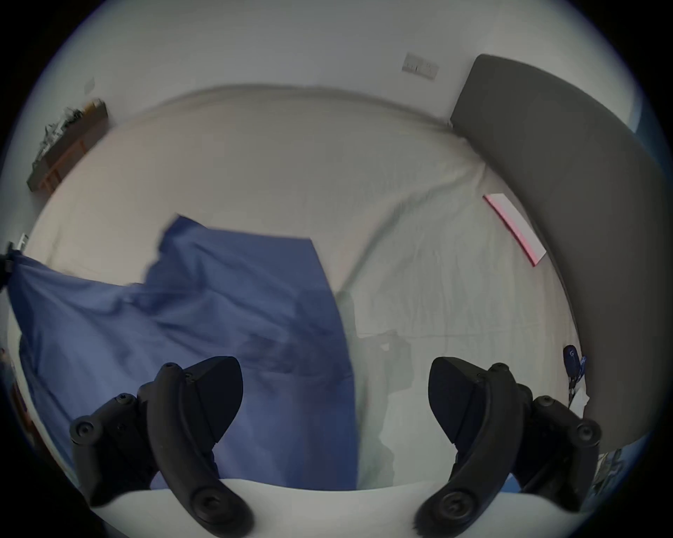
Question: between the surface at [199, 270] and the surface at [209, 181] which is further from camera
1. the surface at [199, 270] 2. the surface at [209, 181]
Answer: 2

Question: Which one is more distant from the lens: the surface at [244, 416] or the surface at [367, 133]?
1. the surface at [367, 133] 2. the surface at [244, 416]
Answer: 1

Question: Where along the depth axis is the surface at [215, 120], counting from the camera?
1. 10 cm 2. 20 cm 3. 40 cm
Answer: 3

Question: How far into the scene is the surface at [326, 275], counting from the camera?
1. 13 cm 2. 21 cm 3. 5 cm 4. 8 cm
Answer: 2

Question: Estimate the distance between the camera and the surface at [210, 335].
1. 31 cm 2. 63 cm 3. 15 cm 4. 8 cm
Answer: 3

